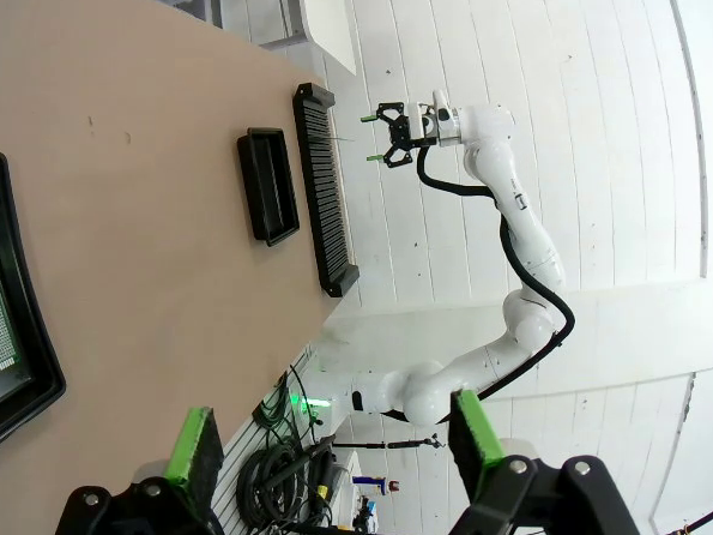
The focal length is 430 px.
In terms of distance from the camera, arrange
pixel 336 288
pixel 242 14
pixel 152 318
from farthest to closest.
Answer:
pixel 242 14, pixel 336 288, pixel 152 318

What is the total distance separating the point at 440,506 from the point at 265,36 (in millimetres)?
2944

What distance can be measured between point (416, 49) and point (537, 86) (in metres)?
0.62

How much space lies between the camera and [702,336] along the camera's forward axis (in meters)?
1.81

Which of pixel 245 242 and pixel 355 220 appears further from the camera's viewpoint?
pixel 355 220

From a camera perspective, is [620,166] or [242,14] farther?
[242,14]

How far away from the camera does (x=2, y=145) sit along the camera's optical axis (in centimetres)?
25.2

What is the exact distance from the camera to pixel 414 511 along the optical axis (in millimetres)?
2475

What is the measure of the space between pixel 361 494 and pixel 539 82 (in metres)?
1.97

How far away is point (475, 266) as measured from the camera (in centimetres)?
208.2

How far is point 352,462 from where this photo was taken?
137.4 cm

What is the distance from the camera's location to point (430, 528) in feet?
8.14

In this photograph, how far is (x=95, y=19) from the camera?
34.1 centimetres

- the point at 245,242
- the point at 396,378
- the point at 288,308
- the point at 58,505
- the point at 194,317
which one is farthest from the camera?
the point at 396,378

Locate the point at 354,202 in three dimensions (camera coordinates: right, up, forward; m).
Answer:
(-0.011, 0.328, 2.161)

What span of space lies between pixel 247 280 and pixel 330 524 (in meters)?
0.80

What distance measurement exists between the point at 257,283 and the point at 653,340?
7.019 feet

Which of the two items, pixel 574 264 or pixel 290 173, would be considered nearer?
pixel 290 173

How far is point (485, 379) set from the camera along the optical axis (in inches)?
39.01

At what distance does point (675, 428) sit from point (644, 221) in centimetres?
130.5

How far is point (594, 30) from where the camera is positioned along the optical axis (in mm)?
1729

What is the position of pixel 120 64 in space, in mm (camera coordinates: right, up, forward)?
(-255, 222, 386)

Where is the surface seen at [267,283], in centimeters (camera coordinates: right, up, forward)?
(-14.8, -2.7, 71.4)
